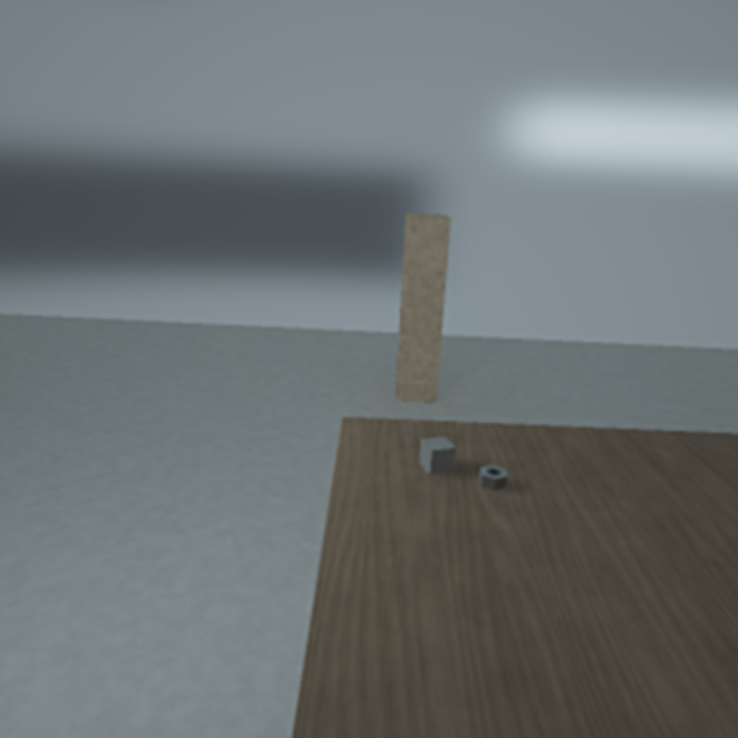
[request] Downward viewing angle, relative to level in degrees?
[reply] ~18 deg
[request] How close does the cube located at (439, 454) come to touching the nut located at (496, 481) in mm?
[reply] ~45 millimetres
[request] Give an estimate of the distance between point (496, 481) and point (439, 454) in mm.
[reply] ~99 millimetres
